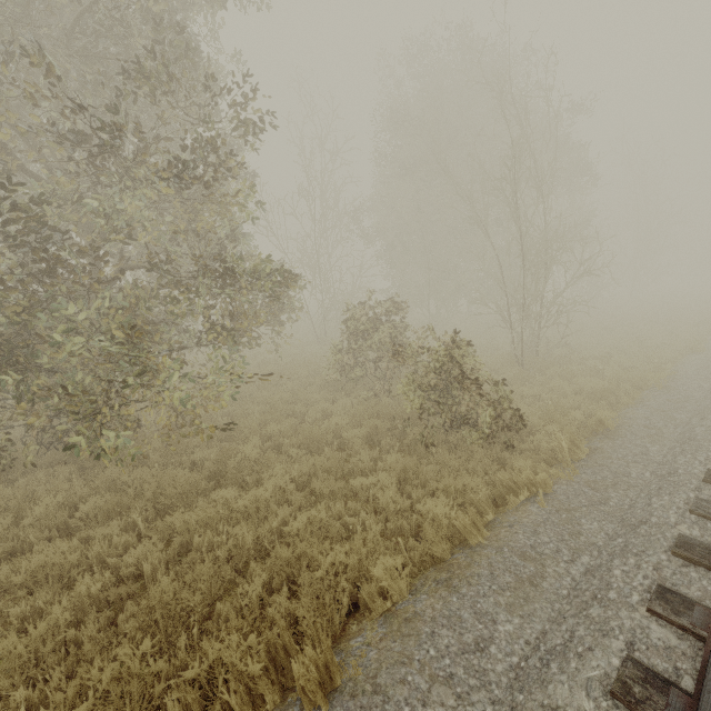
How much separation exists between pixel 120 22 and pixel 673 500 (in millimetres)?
12829

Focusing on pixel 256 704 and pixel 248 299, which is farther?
pixel 248 299

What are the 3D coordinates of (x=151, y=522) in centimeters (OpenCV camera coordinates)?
(-304, 249, 529)

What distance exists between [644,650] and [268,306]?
996cm

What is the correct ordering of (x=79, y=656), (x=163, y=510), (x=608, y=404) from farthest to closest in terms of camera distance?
1. (x=608, y=404)
2. (x=163, y=510)
3. (x=79, y=656)

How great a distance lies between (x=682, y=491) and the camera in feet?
15.9

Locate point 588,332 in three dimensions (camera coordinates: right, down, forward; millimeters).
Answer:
(11917, -1166, 18203)

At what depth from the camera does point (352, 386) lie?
11.2 m

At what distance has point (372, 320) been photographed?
35.4 ft

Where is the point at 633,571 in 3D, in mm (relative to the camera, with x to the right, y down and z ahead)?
(2865, 2225, 3660)

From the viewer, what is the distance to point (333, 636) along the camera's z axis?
3.87m

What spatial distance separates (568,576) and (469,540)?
3.64 ft

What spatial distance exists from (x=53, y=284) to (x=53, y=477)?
4.14 meters

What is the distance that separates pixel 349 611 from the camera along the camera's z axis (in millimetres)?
4176

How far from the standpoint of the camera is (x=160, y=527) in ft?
17.7

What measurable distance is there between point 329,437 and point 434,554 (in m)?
3.73

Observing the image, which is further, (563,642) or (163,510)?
(163,510)

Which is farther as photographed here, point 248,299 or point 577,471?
point 248,299

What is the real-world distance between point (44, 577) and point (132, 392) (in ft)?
8.28

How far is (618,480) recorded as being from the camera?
5434 mm

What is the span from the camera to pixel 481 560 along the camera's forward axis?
4164 mm

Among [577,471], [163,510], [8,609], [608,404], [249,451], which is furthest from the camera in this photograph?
[608,404]

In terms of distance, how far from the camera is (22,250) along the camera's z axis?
19.1 feet
